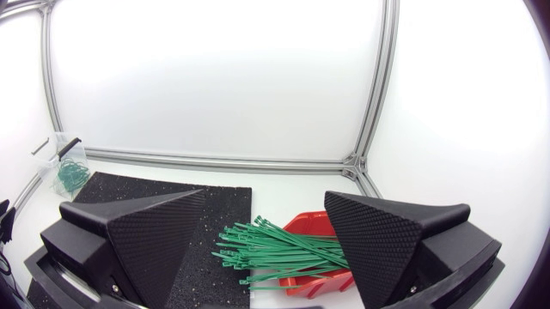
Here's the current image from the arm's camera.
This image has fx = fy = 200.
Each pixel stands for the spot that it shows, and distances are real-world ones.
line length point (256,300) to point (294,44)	0.62 metres
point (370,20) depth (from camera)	0.43 metres
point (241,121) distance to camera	0.60 metres
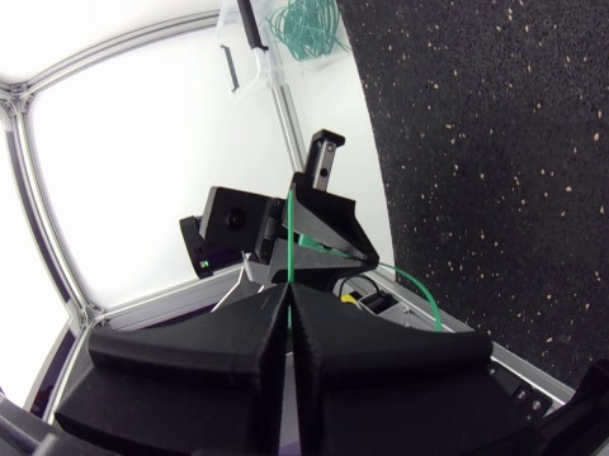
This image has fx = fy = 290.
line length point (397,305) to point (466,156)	0.30 metres
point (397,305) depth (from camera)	0.49 metres
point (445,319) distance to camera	0.41 metres
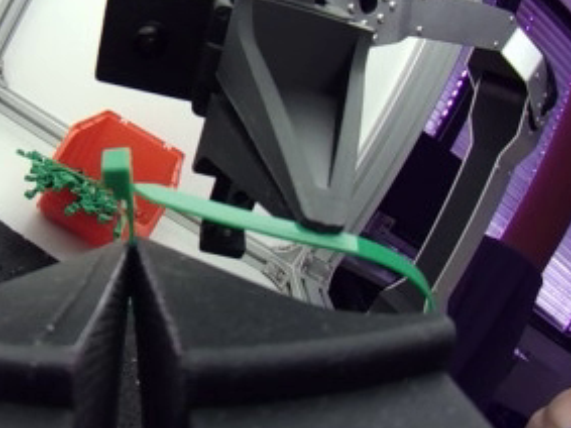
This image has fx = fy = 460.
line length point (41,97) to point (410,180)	1.60 metres
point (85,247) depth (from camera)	0.52 metres
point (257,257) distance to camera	0.84 metres
